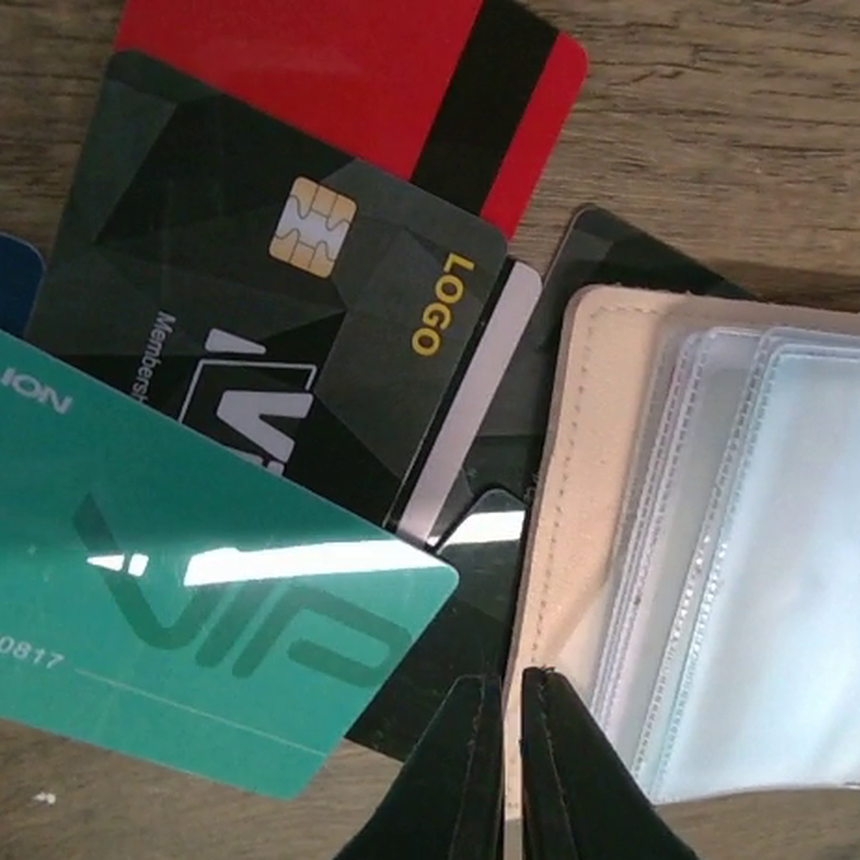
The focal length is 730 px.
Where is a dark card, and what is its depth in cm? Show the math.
Location: (251, 279)
Endpoints: (71, 197), (452, 382)
Apparent size = sqrt((452 - 71)**2 + (382 - 197)**2) = 424 px
Physical size ~ 5.4 cm
Depth = focal length * physical size / apparent size = 730 * 5.4 / 424 = 9.3 cm
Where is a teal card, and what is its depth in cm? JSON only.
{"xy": [123, 589], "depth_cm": 10.7}
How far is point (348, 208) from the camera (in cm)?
9.7
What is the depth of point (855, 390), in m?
0.12
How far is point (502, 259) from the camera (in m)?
0.11
